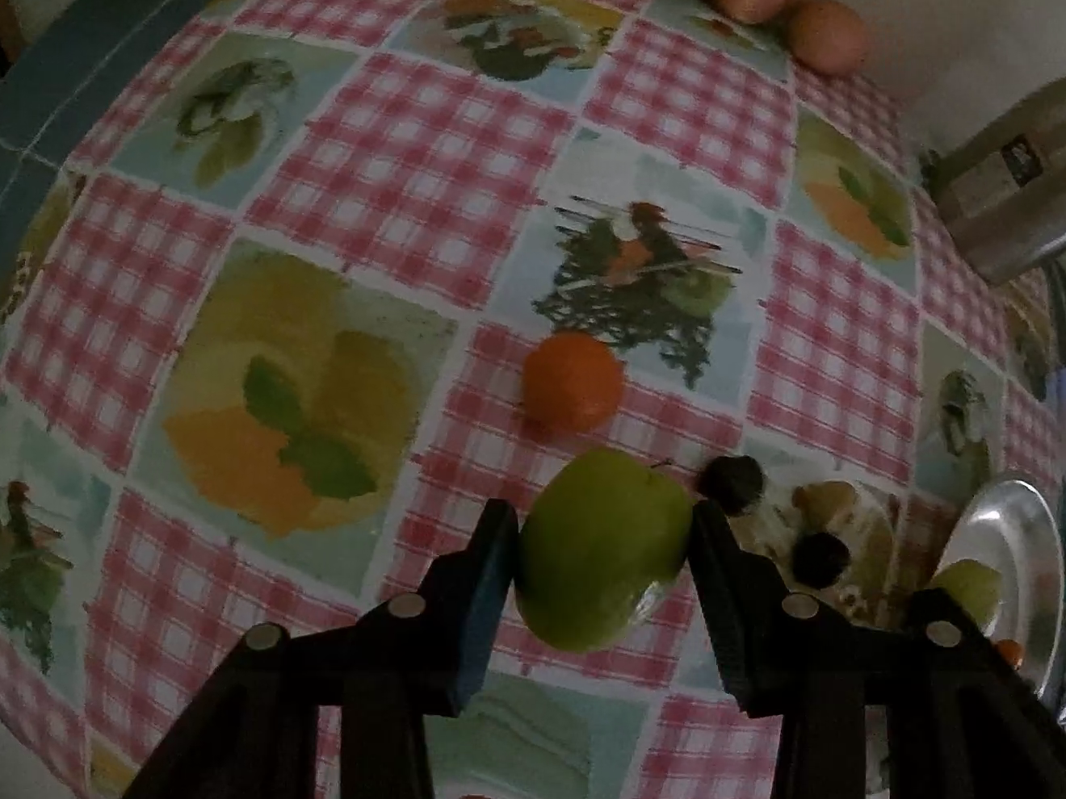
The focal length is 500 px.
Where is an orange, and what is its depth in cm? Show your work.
Location: (572, 382)
Opposite edges: (522, 381), (623, 381)
Span in the image = 623 - 522 = 101 px
Physical span ≈ 3.7 cm
Distance = focal length · physical span / span in the image = 500 · 3.7 / 101 = 18.3 cm
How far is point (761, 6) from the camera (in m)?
0.29
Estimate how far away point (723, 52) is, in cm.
29.3
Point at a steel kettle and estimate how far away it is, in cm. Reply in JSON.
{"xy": [998, 197], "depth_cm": 27.6}
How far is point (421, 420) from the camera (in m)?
0.18
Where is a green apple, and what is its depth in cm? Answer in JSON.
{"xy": [603, 536], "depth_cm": 10.3}
